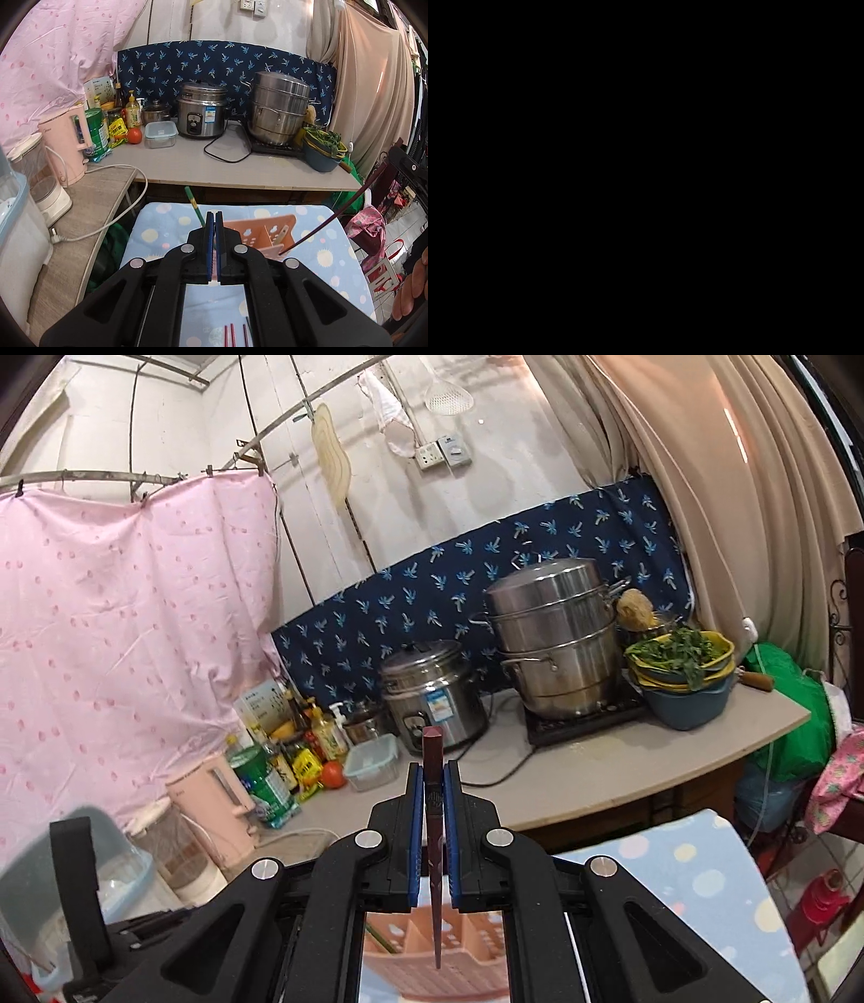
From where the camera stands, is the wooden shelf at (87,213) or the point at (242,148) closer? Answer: I'd say the wooden shelf at (87,213).
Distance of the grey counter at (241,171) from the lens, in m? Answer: It's about 0.609 metres away.
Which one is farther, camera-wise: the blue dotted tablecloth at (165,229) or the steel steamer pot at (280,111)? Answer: The steel steamer pot is further.
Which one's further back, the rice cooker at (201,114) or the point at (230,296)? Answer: The rice cooker at (201,114) sits farther back.
